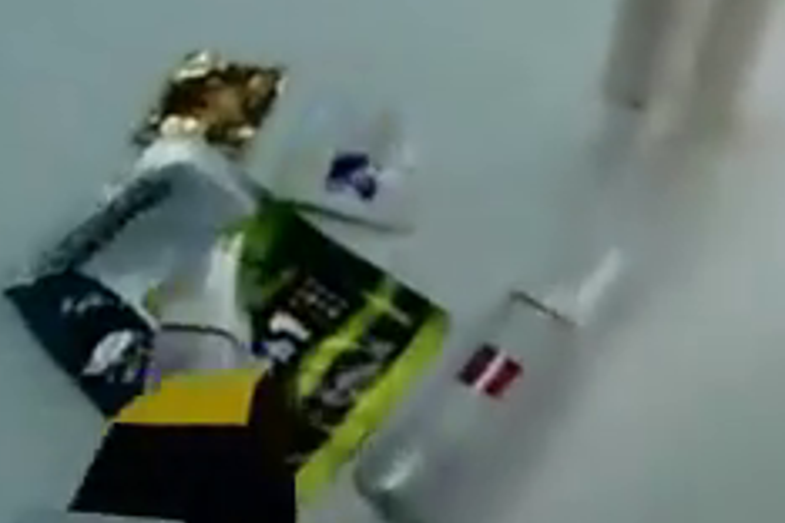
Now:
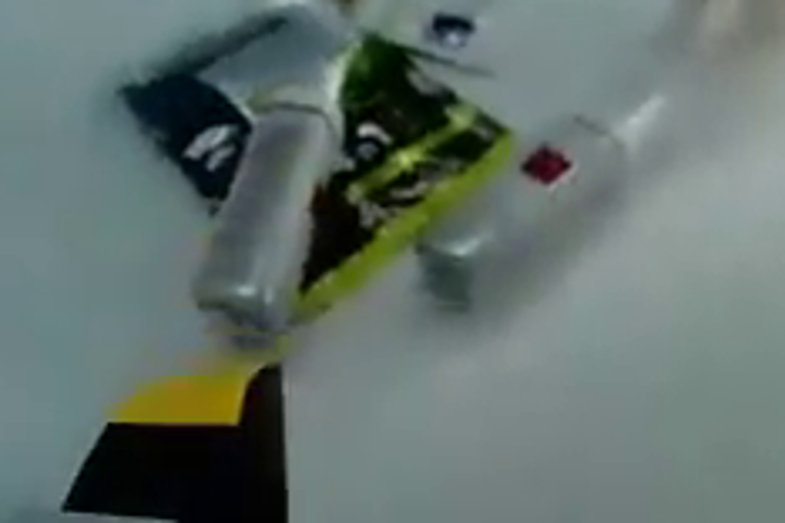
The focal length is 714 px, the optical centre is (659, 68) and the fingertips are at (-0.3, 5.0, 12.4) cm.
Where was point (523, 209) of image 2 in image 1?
[463, 423]
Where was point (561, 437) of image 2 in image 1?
out of view
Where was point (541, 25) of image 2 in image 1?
[457, 153]
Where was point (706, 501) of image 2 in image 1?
out of view
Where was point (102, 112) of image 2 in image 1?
out of view
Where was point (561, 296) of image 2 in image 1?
[530, 502]
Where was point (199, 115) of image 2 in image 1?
[95, 320]
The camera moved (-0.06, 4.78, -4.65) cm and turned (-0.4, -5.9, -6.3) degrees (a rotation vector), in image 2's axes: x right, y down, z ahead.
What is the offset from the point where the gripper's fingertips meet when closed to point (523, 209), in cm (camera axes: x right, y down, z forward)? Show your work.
In image 1: (463, 423)
Lens distortion: too large to triangulate
Depth ≈ 22.9 cm
Right of the camera ≈ -4.5 cm
Down from the camera ≈ 4.7 cm
From the fingertips = (right, down, depth) - fingertips = (-4.5, 4.7, 22.9) - (-0.3, 5.0, 12.4) = (-4.2, -0.3, 10.5) cm
Would closing now pinch that exact spot? no
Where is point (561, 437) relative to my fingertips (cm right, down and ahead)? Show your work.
In image 1: out of view, so can't triangulate
Depth ≈ 19.4 cm
Right of the camera ≈ -3.0 cm
Down from the camera ≈ 11.2 cm
From the fingertips = (right, down, depth) - fingertips = (-3.0, 11.2, 19.4) - (-0.3, 5.0, 12.4) = (-2.7, 6.2, 7.0) cm
Would closing now pinch that exact spot? no
